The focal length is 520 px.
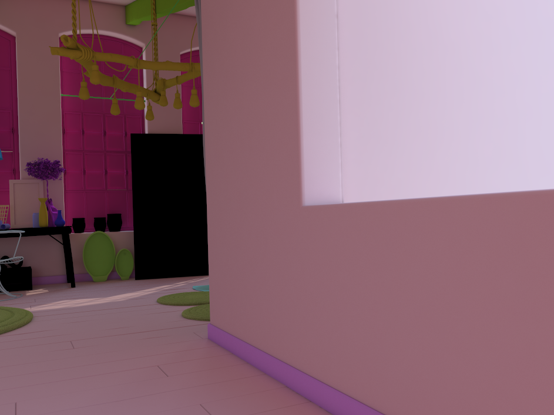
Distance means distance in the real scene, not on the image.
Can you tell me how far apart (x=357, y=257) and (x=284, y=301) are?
2.34 ft

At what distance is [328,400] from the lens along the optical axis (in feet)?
7.55

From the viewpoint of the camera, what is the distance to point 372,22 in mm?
2827

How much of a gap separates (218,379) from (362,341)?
1056 mm

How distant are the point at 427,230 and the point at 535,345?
1.64ft

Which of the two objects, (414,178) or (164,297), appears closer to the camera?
(414,178)

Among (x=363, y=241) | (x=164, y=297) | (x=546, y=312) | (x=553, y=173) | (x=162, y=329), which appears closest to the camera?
(x=546, y=312)

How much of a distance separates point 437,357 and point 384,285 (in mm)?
345

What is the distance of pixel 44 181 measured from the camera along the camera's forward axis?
743 centimetres

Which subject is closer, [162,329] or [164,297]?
[162,329]

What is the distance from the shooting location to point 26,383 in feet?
9.34

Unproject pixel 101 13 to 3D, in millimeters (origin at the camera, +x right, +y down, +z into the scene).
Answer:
(-2611, -2881, 7848)

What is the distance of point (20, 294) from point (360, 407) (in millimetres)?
5534

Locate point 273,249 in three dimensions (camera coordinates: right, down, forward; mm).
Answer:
(-19, 225, 2803)

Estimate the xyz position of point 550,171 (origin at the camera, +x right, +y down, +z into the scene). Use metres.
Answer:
(1.82, -0.24, 3.45)

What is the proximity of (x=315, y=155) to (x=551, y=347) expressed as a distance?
147 cm

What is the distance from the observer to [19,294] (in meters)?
6.42

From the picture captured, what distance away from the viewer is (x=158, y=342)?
3.70 metres

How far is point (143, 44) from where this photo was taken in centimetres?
818

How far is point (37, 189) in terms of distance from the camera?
7.32 metres

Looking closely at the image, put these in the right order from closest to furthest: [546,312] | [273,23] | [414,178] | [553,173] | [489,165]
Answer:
[546,312]
[273,23]
[414,178]
[489,165]
[553,173]

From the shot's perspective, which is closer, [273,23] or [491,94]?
[273,23]

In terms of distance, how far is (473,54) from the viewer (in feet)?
10.4
